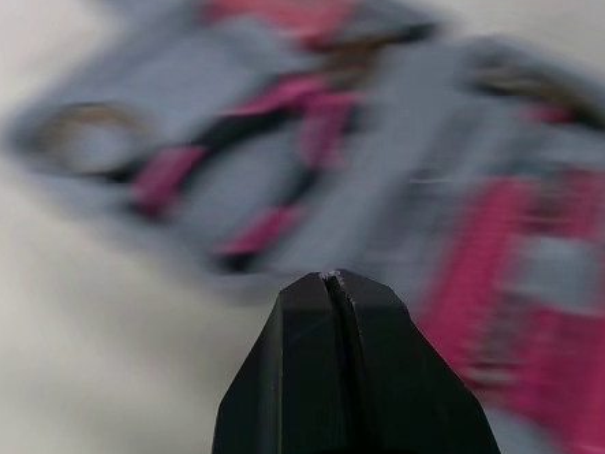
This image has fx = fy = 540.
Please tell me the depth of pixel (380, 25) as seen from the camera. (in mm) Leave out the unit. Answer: 274
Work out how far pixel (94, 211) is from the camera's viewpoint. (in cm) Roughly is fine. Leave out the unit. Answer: 19
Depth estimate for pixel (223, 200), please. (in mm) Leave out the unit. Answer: 191
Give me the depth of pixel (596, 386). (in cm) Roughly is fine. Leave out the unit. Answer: 17
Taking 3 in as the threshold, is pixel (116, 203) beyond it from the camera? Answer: Yes.
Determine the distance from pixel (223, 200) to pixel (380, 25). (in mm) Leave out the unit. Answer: 141
